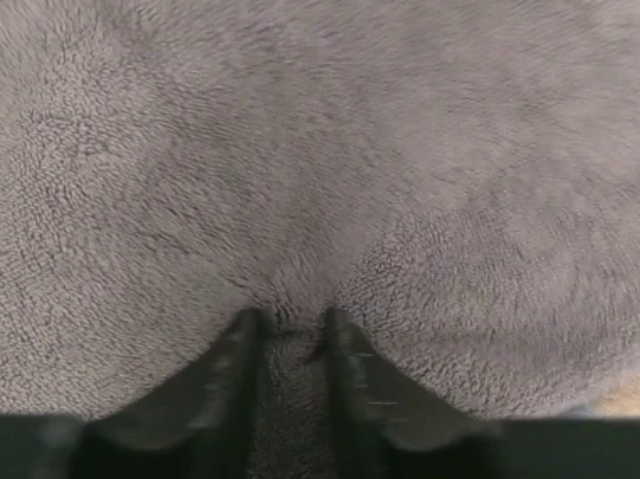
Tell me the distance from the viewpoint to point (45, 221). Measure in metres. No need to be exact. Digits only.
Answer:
0.13
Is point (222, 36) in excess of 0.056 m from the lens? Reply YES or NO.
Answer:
YES
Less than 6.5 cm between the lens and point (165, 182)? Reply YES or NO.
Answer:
NO
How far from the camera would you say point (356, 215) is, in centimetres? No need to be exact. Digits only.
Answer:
15
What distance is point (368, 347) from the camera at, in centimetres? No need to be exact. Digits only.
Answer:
11
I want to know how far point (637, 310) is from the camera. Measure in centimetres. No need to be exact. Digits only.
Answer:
15
